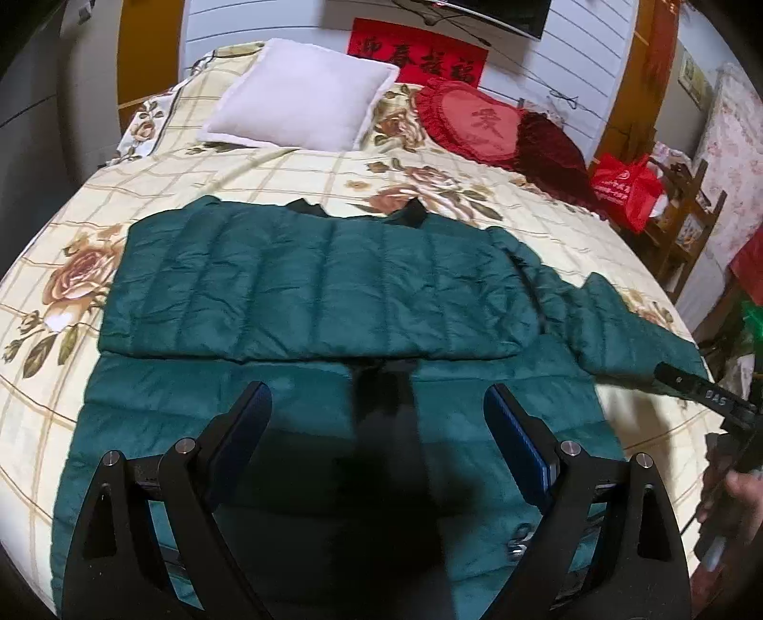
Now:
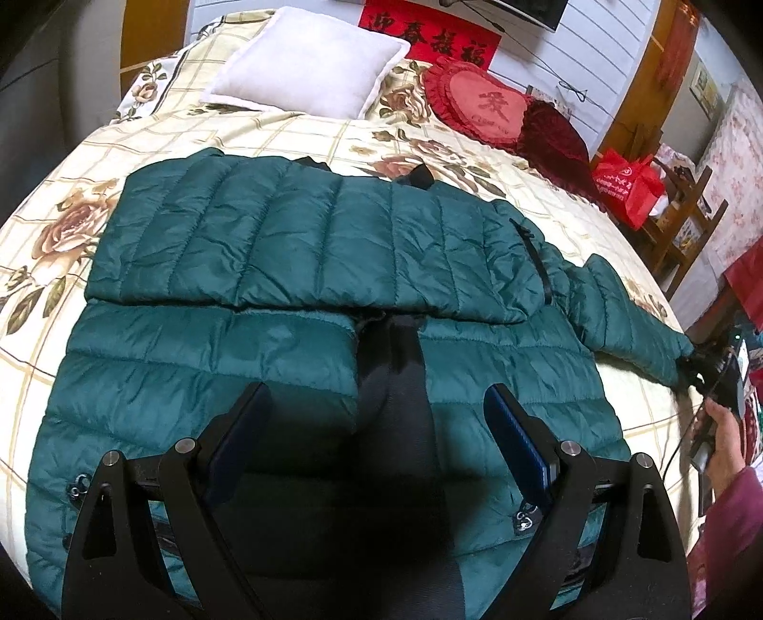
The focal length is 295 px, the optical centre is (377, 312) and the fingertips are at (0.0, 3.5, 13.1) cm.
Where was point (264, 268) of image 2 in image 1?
[263, 324]
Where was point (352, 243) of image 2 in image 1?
[345, 295]
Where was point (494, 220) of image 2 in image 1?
[487, 252]
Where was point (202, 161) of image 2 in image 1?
[200, 213]
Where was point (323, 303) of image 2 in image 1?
[319, 355]
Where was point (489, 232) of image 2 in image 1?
[482, 266]
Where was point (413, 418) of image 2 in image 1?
[406, 459]
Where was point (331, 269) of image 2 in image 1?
[325, 323]
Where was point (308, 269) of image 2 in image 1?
[304, 324]
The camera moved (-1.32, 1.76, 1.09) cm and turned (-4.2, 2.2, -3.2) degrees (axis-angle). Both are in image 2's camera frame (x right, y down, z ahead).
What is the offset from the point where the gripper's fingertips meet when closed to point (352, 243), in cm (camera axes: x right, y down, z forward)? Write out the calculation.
Same point in image 1: (345, 295)
Lens distortion: small
Without the rotation = (345, 295) rotated by (4.2, -2.2, 3.2) degrees = (335, 271)
Disparity in y = 271 - 243 = 28 px
Pixels from centre = 271 - 312 = -41 px
Depth = (focal length * move down - pixels from centre * move ahead) / disparity = (295 * 1.76 - (-41) * 1.09) / 28 = (519.2 - (-44.69)) / 28 = 563.89 / 28 = 20.1 cm
Right of the camera = (x - centre x) * depth / focal length = (352 - 377) * 20.1 / 295 = -1.7 cm
Down from the camera = (y - centre y) * depth / focal length = (243 - 312) * 20.1 / 295 = -4.7 cm
From the fingertips = (right, down, depth) - fingertips = (-1.7, -4.7, 20.1) - (0.0, 3.5, 13.1) = (-1.7, -8.2, 7.0) cm
Would closing now pinch that exact spot? no
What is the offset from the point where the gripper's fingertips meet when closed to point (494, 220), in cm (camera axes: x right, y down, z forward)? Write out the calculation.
Same point in image 1: (487, 252)
Lens distortion: too large to triangulate
Depth by eye ≈ 27.0 cm
Right of the camera ≈ 11.7 cm
Down from the camera ≈ -9.3 cm
From the fingertips = (right, down, depth) - fingertips = (11.7, -9.3, 27.0) - (0.0, 3.5, 13.1) = (11.7, -12.8, 13.9) cm
Would closing now pinch that exact spot? no
